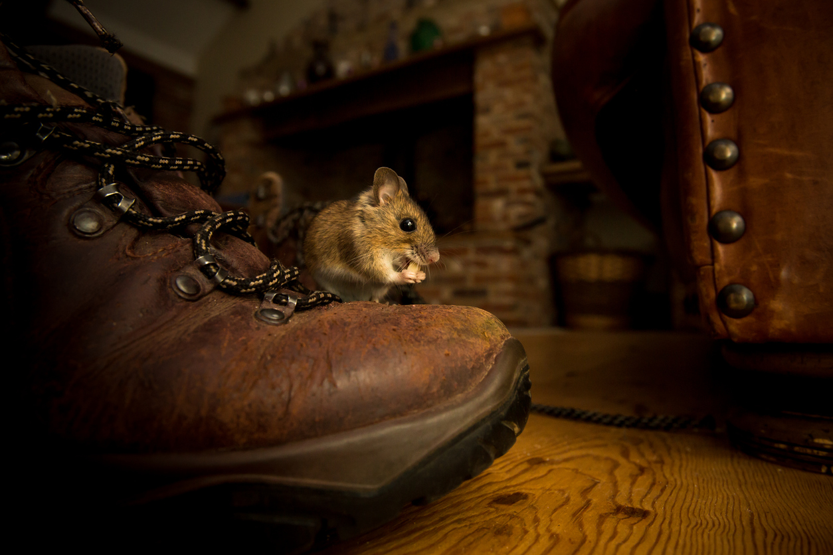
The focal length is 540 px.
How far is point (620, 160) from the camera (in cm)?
36.2
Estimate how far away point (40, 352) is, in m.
0.171
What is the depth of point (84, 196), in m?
0.194
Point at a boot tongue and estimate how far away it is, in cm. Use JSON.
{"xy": [87, 68], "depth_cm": 29.0}
